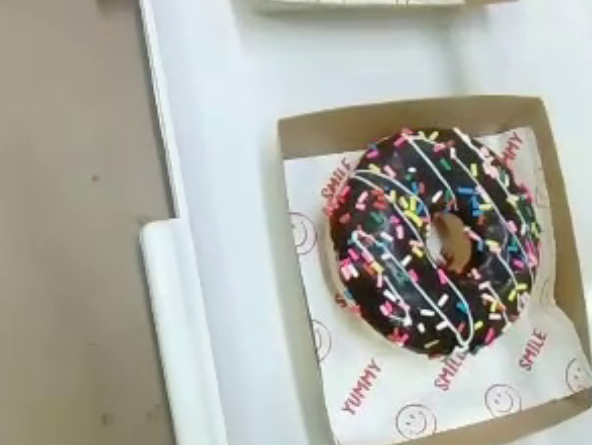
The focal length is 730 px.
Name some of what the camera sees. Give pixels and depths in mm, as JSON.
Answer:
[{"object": "donut", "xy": [435, 239], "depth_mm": 280}, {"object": "brown cardboard holder", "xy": [459, 441], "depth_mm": 292}]

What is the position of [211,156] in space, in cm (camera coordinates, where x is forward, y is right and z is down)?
(29.2, -3.4, -2.7)

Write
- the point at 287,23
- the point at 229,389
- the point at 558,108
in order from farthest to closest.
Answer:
1. the point at 558,108
2. the point at 287,23
3. the point at 229,389

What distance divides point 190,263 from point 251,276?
0.035 m

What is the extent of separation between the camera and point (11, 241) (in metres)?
0.268

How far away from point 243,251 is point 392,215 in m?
0.062

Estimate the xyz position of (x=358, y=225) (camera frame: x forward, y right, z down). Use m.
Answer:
(0.274, 0.024, 0.001)

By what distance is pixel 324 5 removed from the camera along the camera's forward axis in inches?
12.19

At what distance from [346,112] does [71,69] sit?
0.112 m

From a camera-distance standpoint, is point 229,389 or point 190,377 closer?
point 190,377

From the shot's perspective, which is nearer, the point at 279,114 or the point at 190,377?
the point at 190,377

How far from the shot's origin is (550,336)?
1.043ft

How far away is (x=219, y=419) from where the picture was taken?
261 millimetres

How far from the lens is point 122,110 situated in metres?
0.290

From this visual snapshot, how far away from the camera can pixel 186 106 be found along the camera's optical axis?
0.954ft

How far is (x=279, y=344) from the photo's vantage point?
29.2 cm

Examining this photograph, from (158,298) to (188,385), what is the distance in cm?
3.4

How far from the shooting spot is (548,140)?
314 mm
